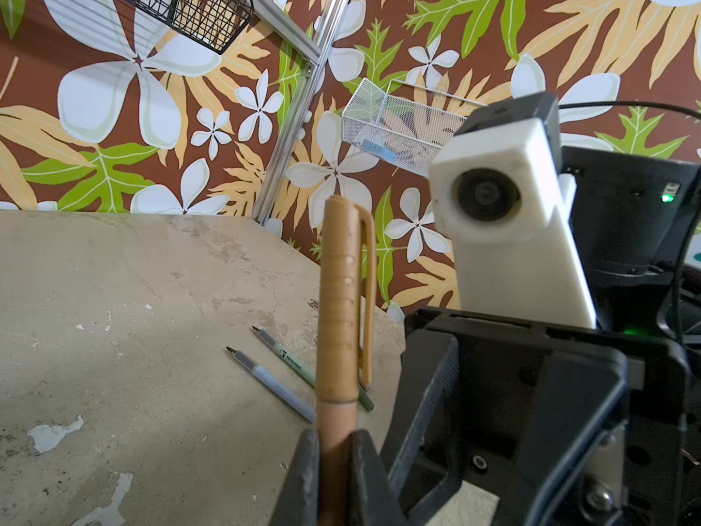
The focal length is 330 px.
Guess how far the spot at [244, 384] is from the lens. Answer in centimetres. 33.0 centimetres.
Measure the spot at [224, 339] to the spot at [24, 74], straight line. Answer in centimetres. 38.4 centimetres.
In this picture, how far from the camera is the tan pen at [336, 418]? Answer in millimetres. 88 millimetres.
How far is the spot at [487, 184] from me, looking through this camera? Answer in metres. 0.106 metres.
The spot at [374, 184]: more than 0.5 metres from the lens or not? Yes.
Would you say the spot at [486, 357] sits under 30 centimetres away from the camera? Yes.
